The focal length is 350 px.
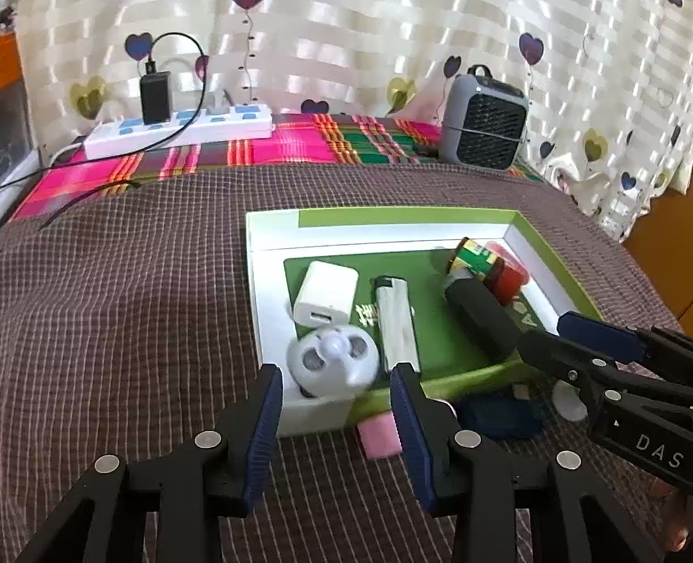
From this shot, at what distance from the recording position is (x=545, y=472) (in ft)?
0.213

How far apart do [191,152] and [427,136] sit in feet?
1.178

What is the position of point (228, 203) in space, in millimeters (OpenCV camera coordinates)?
(-106, -70, 292)

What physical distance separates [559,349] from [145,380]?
0.707 ft

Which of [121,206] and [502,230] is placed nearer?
[121,206]

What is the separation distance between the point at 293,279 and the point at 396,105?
432 mm

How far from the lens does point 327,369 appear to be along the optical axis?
169 millimetres

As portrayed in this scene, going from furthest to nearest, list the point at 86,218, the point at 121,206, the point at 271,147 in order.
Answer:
1. the point at 271,147
2. the point at 121,206
3. the point at 86,218

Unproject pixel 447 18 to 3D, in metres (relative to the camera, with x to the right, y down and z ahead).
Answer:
(0.161, -0.405, 0.403)

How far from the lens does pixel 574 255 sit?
33.4cm

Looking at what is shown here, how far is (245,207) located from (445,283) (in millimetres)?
181

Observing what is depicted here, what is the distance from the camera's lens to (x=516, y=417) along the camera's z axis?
6.70 inches

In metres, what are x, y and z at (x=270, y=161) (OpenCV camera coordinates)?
(-0.083, -0.133, 0.361)

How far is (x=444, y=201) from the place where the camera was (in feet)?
1.167

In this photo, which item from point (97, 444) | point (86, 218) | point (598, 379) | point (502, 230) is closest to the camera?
point (598, 379)

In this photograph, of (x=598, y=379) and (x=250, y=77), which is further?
(x=250, y=77)

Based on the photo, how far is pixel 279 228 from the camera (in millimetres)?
244

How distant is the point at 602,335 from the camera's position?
0.505 feet

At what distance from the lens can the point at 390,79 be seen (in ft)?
1.595

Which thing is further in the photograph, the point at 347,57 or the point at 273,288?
the point at 347,57

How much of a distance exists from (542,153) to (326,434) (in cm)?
73.0

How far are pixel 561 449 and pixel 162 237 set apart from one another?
327 millimetres

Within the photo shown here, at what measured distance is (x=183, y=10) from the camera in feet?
1.064
